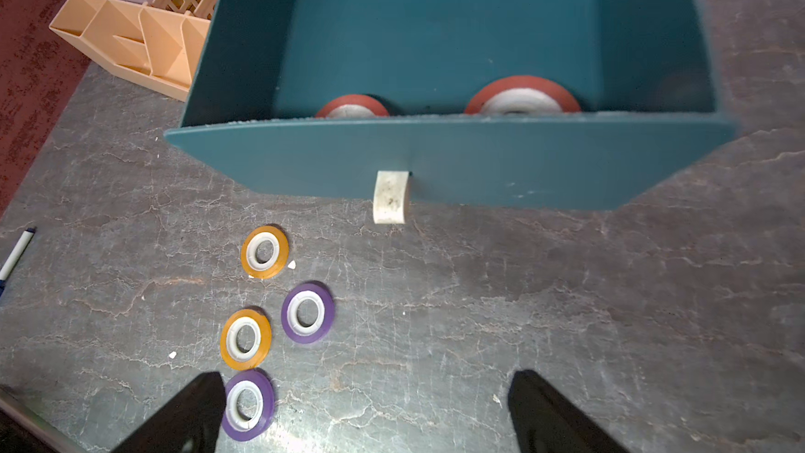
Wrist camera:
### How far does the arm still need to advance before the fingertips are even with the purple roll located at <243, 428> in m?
~0.111 m

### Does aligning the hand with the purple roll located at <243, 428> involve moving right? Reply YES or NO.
NO

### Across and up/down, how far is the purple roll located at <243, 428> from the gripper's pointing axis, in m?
left 0.111 m, down 0.206 m

